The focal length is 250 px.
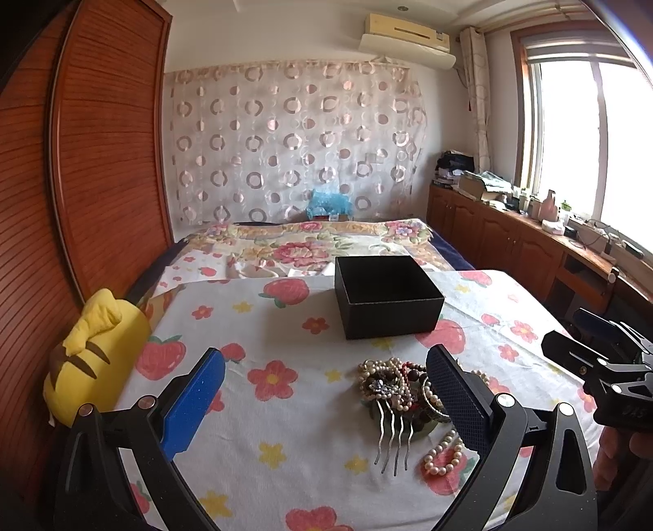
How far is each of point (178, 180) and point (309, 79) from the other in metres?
1.413

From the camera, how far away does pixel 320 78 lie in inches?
62.52

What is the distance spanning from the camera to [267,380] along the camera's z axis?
0.253m

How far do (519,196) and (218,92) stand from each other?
8.297ft

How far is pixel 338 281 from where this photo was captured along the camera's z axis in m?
0.362

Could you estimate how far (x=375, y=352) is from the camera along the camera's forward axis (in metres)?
0.293

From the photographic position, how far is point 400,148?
6.357 feet

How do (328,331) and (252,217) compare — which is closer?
(328,331)

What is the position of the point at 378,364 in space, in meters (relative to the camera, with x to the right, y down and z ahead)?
(0.060, 0.098, 0.269)

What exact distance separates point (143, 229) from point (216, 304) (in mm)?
884

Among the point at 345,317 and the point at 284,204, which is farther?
the point at 284,204

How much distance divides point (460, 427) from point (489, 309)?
372 mm

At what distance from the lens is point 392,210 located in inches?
85.34

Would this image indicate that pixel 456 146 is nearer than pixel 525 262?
No

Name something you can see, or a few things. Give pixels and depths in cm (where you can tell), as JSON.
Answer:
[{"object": "strawberry-print cloth", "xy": [286, 429], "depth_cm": 20.3}, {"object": "wooden wardrobe", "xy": [102, 163]}, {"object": "yellow plush pillow", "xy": [94, 360]}, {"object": "metal hair comb", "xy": [394, 432], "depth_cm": 19.7}, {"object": "open black box", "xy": [388, 296]}, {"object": "floral quilt", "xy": [310, 245], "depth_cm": 128.3}]

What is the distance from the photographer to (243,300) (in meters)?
0.383

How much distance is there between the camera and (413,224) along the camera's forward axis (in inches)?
58.01

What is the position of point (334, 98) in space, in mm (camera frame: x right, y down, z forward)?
(68, -1485, 1696)
